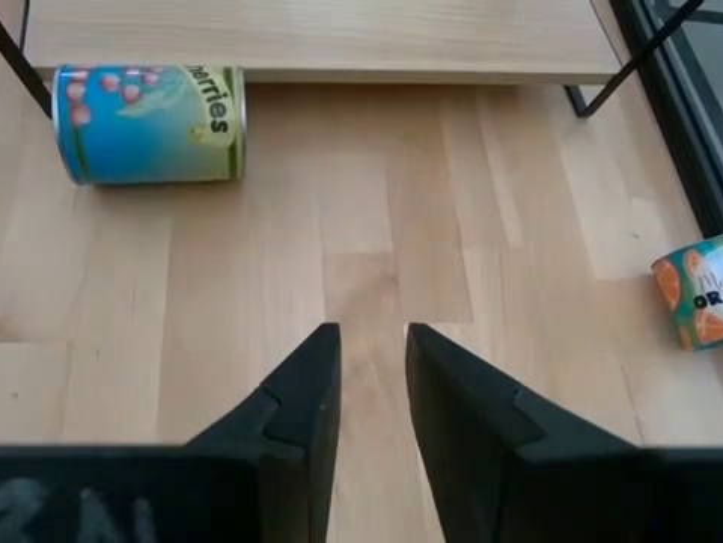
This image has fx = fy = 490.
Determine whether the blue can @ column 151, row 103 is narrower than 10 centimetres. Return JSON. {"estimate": true}
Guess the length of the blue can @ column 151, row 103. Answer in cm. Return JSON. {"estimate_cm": 9.8}
